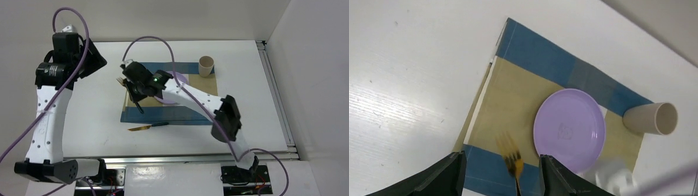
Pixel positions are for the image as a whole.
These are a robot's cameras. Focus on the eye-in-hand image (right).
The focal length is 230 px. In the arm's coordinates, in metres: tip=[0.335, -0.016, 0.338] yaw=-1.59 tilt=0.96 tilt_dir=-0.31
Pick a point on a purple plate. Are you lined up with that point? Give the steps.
Purple plate: pixel (570, 130)
Spot straight below the gripper: (444, 144)
Offset right in the image ≈ 0.291 m
Offset up in the image ≈ 0.035 m
Image right, in the arm's axes = (cos(yaw), sin(yaw)) = (cos(-1.59), sin(-1.59)) = (-0.019, -1.000)
Image up, in the arm's axes = (-sin(yaw), cos(yaw)) = (1.000, -0.019)
Move = offset right * image right + offset up * image up = 0.291 * (-0.019, -1.000) + 0.035 * (1.000, -0.019) = (0.029, -0.292) m
Goal = tip + move = (0.335, -0.016) + (0.029, -0.292) = (0.364, -0.308) m
Distance to move = sqrt(0.029^2 + (-0.292)^2) = 0.293 m
Lined up (within 0.02 m)? 0.293 >= 0.02, so no
